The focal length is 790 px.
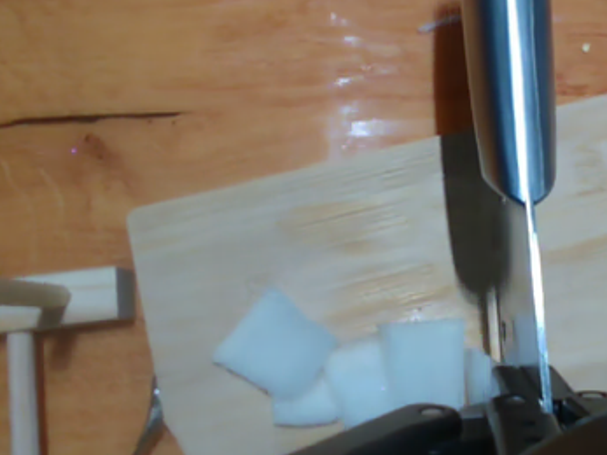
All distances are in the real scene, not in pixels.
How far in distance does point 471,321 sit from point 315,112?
0.11 meters

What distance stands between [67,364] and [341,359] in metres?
0.11

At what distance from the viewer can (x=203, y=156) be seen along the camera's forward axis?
0.33 metres

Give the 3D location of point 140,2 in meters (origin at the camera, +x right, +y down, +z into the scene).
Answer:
(-0.067, -0.094, 0.338)

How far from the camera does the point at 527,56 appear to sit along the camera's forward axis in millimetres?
178

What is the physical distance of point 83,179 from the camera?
0.33 meters

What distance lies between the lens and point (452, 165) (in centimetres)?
29.7

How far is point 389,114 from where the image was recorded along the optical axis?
0.32 metres

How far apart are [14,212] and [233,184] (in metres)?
0.09

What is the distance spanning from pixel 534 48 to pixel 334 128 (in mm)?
149

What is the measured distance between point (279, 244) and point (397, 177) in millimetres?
51

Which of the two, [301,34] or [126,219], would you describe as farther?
[301,34]

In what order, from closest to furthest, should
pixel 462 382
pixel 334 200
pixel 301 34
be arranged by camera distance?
pixel 462 382, pixel 334 200, pixel 301 34

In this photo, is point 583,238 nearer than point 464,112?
Yes

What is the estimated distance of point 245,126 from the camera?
32.6 cm

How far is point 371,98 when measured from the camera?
0.32 meters

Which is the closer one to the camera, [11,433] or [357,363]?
[357,363]

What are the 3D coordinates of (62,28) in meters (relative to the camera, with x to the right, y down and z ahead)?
(-0.099, -0.082, 0.339)

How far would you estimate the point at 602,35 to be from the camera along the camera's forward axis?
0.32m

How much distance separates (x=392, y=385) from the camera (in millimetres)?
276

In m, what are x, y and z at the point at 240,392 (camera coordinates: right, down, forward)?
(-0.022, 0.060, 0.292)

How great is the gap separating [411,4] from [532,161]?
0.17m

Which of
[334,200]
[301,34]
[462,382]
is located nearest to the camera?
[462,382]
